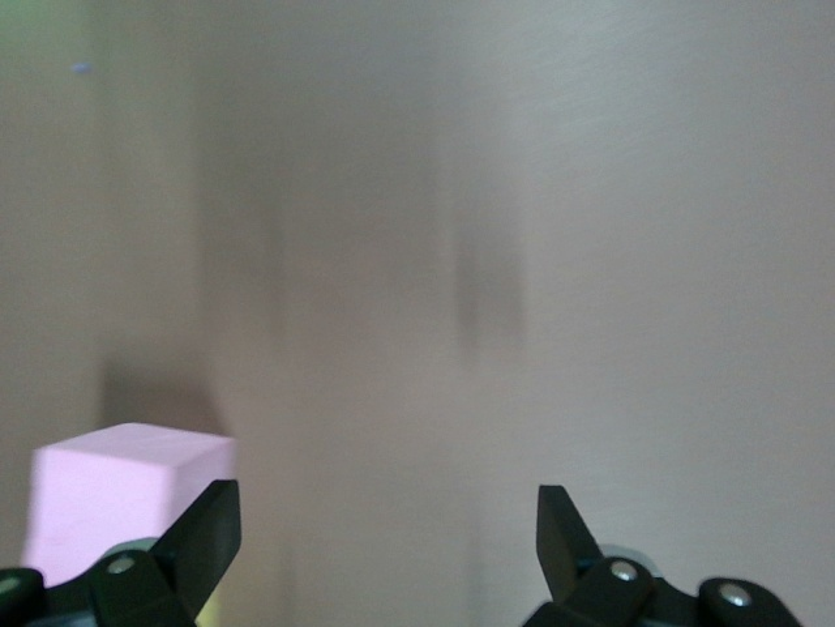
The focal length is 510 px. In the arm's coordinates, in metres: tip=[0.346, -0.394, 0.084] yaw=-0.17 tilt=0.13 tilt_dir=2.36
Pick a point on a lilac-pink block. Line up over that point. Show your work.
Lilac-pink block: pixel (111, 486)
Where the gripper would land: (422, 439)
Offset right in the picture: about -0.130 m
Offset up in the picture: about -0.008 m
Picture right, in the arm's axes = (cos(yaw), sin(yaw)) = (cos(-0.17), sin(-0.17)) = (0.986, -0.169)
Picture up, in the arm's axes = (-sin(yaw), cos(yaw)) = (0.169, 0.986)
Move = offset right * picture right + offset up * picture up = -0.130 * (0.986, -0.169) + (-0.008) * (0.169, 0.986) = (-0.130, 0.014) m
New position = tip + move = (0.346, -0.394) + (-0.130, 0.014) = (0.216, -0.380) m
Distance to move = sqrt((-0.130)^2 + 0.014^2) = 0.131 m
Already lined up (within 0.02 m)? 0.131 >= 0.02, so no
